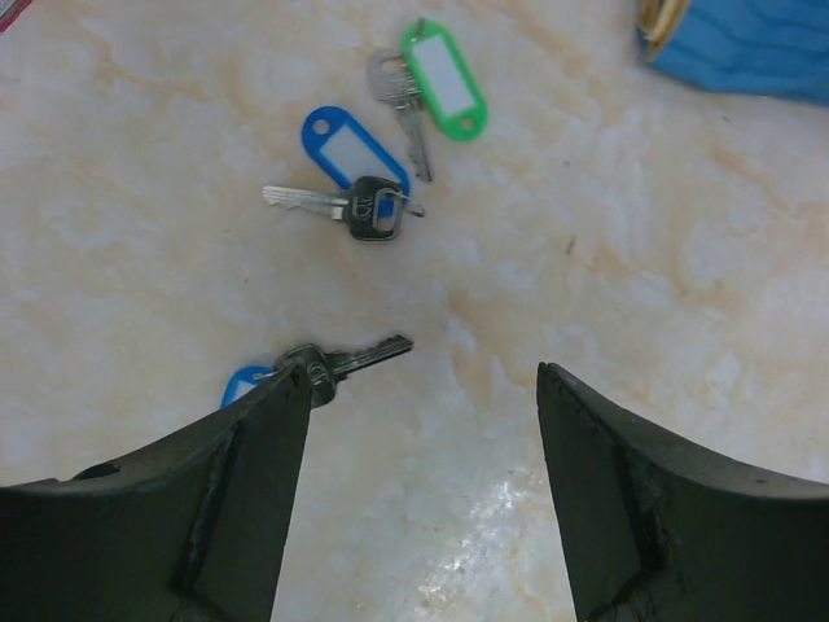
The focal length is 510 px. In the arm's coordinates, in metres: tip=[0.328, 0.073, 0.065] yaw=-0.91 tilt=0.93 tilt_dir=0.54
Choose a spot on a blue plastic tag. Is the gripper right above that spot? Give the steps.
Blue plastic tag: pixel (338, 143)
Going straight down, the gripper lands at: (405, 367)
Gap right in the image ≈ -0.026 m
Gap up in the image ≈ 0.085 m
Image right, in the arm's axes = (cos(yaw), sin(yaw)) = (cos(-0.91), sin(-0.91)) = (0.614, -0.790)
Image up, in the arm's axes = (-sin(yaw), cos(yaw)) = (0.790, 0.614)
Move = gap right × image right + gap up × image up = -0.026 × (0.614, -0.790) + 0.085 × (0.790, 0.614) = (0.051, 0.073) m
Target = tip + move = (0.328, 0.073) + (0.051, 0.073) = (0.379, 0.146) m
Length of the move = √(0.051² + 0.073²) = 0.089 m
Lined up (within 0.02 m)? 0.089 ≥ 0.02, so no
